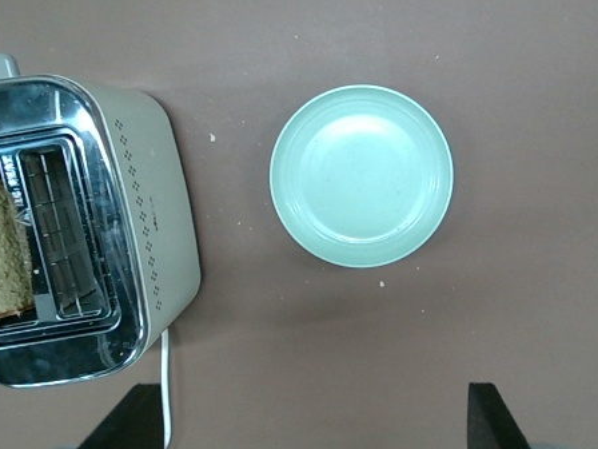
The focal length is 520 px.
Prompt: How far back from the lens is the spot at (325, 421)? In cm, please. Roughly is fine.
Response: It's about 64 cm away.

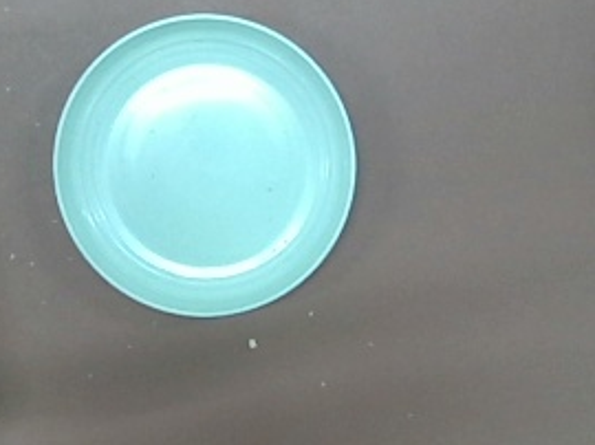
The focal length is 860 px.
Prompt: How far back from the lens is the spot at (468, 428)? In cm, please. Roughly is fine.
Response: It's about 62 cm away.

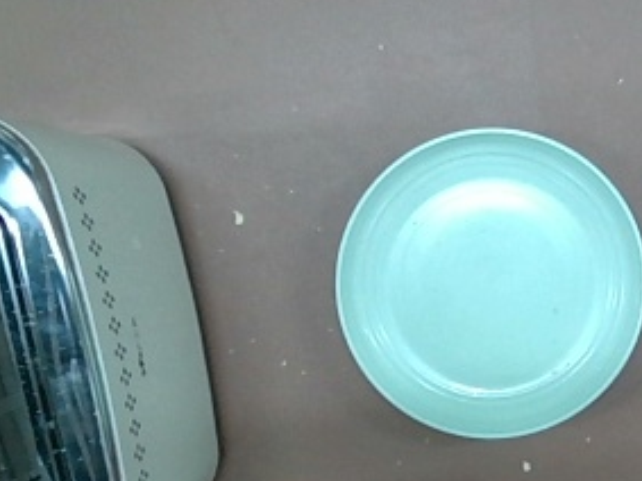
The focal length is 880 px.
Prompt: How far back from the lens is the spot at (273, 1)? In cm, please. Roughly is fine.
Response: It's about 59 cm away.

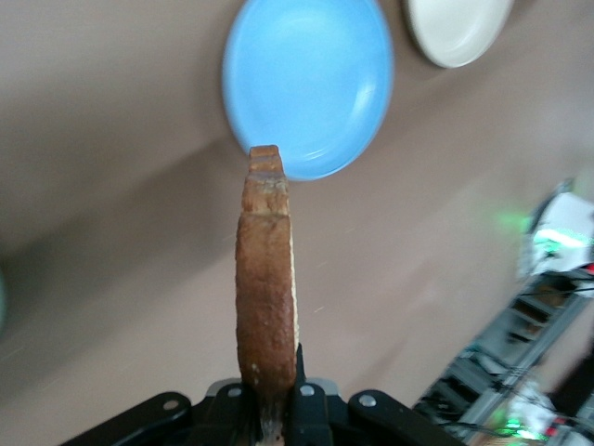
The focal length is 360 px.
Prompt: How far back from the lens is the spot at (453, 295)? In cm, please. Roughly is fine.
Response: It's about 74 cm away.

